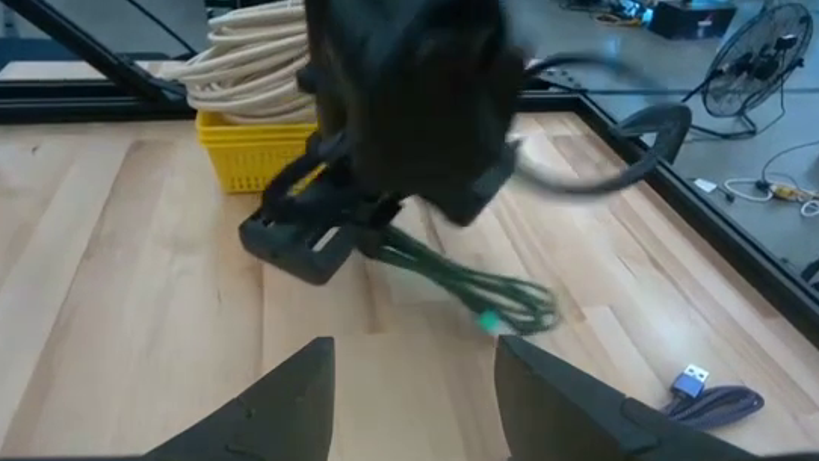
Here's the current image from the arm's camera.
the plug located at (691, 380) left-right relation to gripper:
Right.
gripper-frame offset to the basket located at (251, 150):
Left 4.5 in, up 0.3 in, forward 13.0 in.
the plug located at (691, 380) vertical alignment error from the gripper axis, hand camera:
Down 4.6 in.
